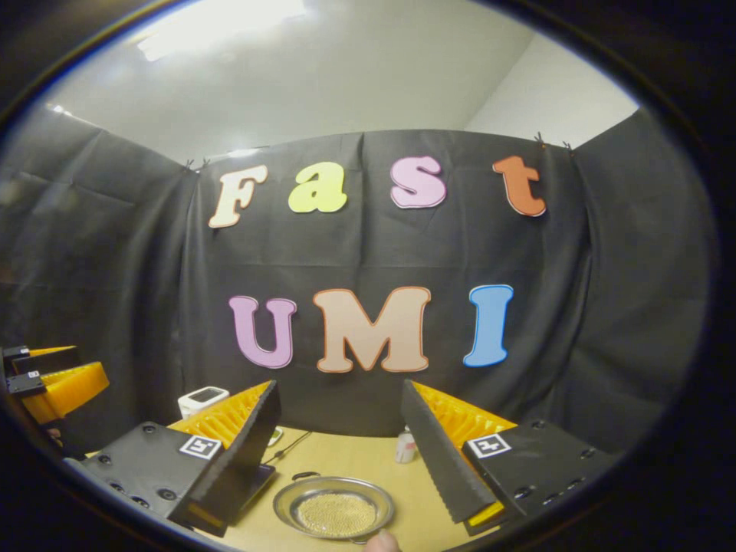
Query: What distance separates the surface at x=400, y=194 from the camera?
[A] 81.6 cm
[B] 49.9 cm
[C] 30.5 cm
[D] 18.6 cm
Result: [A] 81.6 cm
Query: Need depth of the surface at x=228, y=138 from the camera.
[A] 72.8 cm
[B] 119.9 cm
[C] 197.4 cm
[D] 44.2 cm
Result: [C] 197.4 cm
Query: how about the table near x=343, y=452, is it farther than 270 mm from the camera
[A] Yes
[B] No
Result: [A] Yes
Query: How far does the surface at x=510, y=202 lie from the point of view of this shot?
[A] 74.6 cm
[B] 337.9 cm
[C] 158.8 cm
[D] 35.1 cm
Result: [A] 74.6 cm
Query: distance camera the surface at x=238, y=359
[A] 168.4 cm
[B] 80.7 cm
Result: [B] 80.7 cm
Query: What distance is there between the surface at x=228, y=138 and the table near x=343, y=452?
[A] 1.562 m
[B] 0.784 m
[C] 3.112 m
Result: [C] 3.112 m
